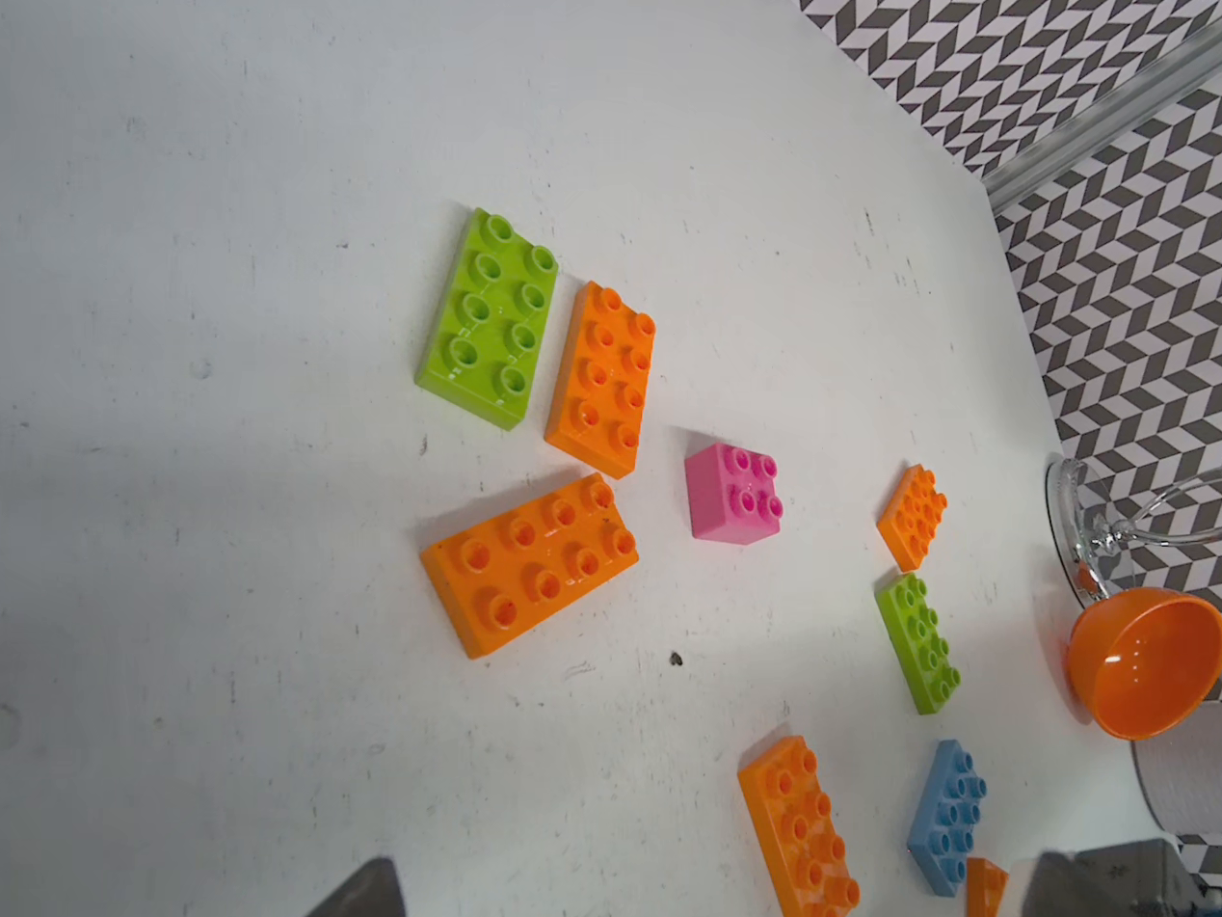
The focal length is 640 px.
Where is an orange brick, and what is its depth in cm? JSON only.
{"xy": [528, 564], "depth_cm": 19.2}
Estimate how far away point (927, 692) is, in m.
0.331
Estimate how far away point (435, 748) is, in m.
0.169
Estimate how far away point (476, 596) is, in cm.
17.8
